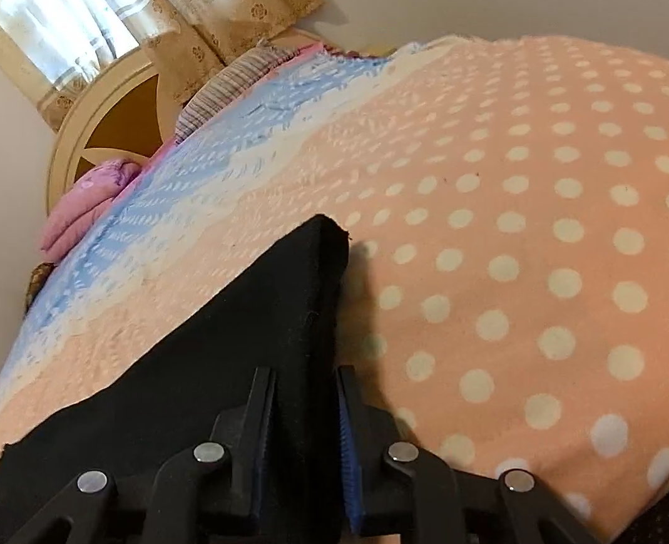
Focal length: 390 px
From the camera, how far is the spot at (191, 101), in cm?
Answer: 148.7
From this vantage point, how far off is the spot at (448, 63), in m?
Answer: 0.318
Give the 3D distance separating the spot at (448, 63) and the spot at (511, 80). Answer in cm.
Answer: 12.3
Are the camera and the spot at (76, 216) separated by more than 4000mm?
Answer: No.
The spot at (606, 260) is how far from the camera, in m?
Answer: 0.098
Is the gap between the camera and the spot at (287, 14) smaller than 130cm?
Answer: No.
